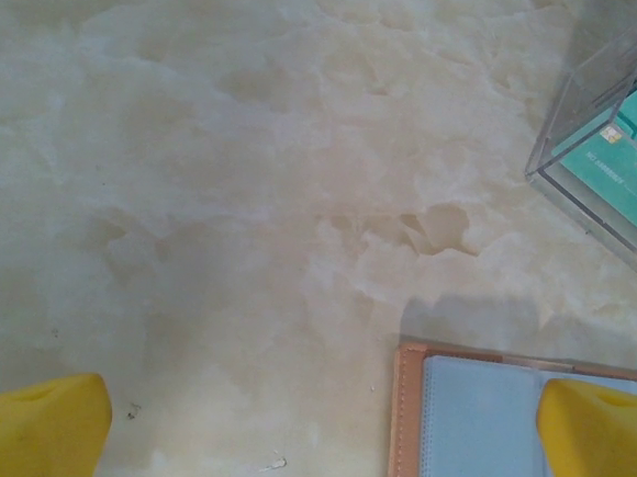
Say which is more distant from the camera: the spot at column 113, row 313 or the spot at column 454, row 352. The spot at column 454, row 352.
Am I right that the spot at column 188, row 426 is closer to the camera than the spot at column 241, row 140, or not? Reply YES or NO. YES.
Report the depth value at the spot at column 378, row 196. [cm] ~20.7 cm.
